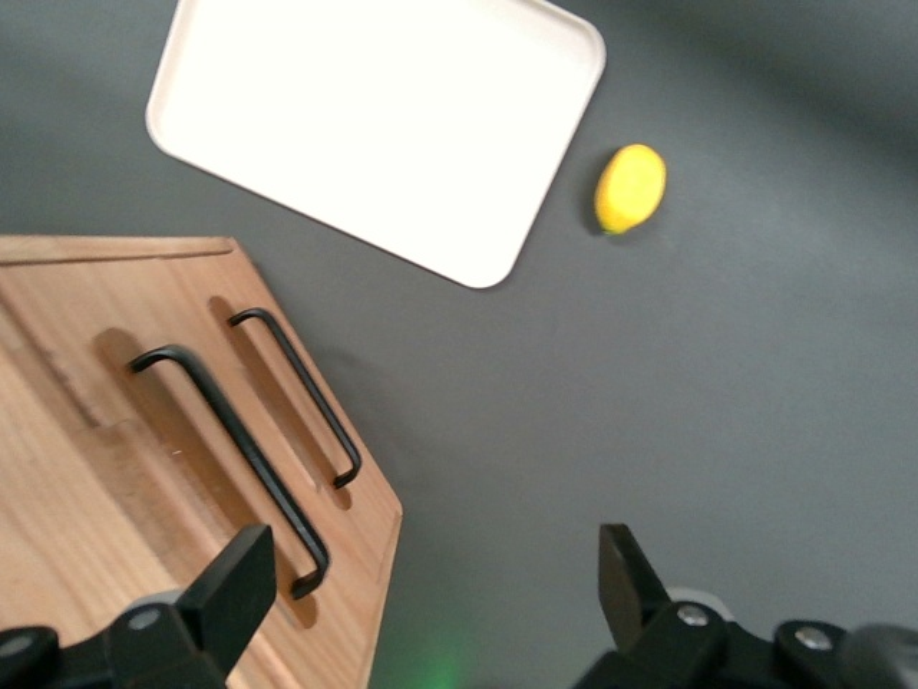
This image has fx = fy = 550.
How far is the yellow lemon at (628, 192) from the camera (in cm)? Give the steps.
Actual span ≈ 8.4 cm
Opposite edges: (615, 233), (644, 145)
Span in pixels = √((644 - 615)² + (233 - 145)²) = 93 px
Depth = focal length × actual span / span in pixels = 550 × 8.4 / 93 = 49.7 cm
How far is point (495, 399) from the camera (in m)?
0.595
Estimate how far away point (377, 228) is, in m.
0.554
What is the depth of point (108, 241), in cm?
34.8
